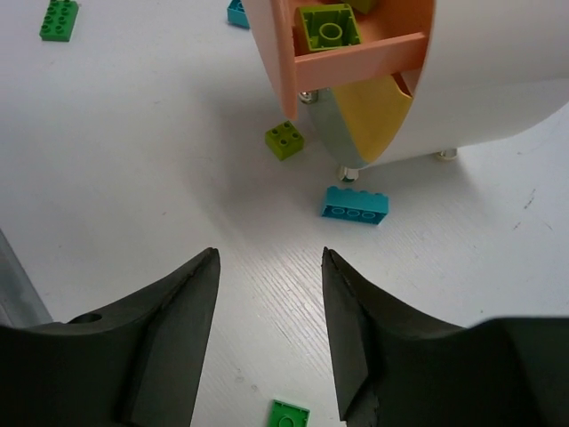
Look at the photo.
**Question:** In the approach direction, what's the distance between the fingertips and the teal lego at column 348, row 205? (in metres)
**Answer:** 0.148 m

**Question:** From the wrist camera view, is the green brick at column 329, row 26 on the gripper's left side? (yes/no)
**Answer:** No

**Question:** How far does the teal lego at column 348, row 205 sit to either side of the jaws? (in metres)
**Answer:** Right 0.069 m

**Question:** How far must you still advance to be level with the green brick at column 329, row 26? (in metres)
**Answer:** 0.136 m

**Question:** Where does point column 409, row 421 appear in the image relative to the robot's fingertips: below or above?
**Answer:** Below

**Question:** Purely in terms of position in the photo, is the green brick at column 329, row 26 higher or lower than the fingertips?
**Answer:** Higher

